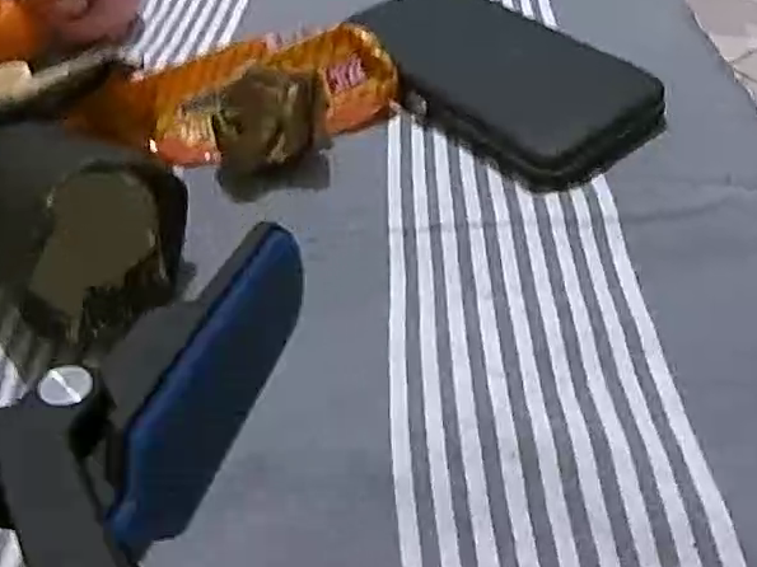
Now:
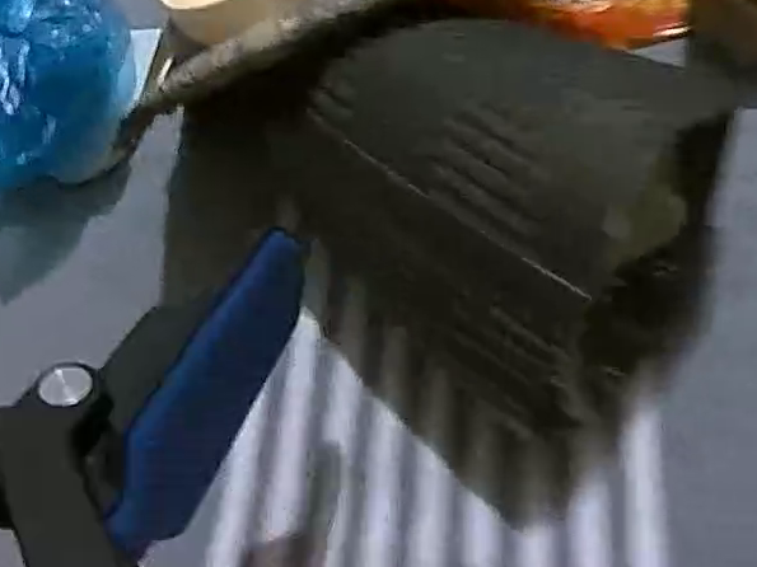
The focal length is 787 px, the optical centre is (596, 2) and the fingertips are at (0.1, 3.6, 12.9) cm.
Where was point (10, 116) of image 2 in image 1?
out of view
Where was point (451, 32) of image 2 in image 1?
[31, 128]
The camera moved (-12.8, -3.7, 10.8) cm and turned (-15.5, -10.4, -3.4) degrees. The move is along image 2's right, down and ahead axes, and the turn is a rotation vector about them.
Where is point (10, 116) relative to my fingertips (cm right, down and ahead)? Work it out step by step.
Same point in image 1: out of view, so can't triangulate
Estimated depth ≈ 15.5 cm
Right of the camera ≈ -14.7 cm
Down from the camera ≈ 2.9 cm
From the fingertips = (right, down, depth) - fingertips = (-14.7, 2.9, 15.5) - (0.1, 3.6, 12.9) = (-14.8, -0.7, 2.6) cm
Is that point where the fingertips would close? no
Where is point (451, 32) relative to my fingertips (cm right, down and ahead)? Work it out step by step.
Same point in image 1: (31, 128)
Lens distortion: too large to triangulate
Estimated depth ≈ 14.3 cm
Right of the camera = (x - centre x) · depth / focal length = (451 - 596) · 14.3 / 787 = -2.6 cm
Down from the camera = (y - centre y) · depth / focal length = (32 - 2) · 14.3 / 787 = 0.5 cm
From the fingertips = (right, down, depth) - fingertips = (-2.6, 0.5, 14.3) - (0.1, 3.6, 12.9) = (-2.7, -3.1, 1.4) cm
Is that point where the fingertips would close? no
